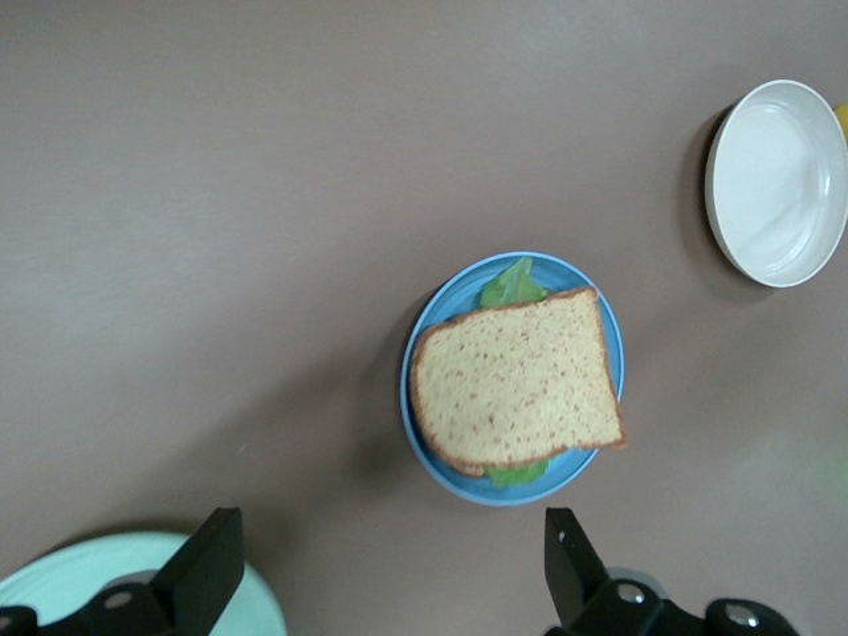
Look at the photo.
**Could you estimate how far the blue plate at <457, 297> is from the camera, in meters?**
0.395

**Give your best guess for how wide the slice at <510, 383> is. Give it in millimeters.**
141

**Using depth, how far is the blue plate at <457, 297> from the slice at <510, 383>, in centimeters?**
8.0

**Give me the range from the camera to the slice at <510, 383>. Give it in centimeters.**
35.9

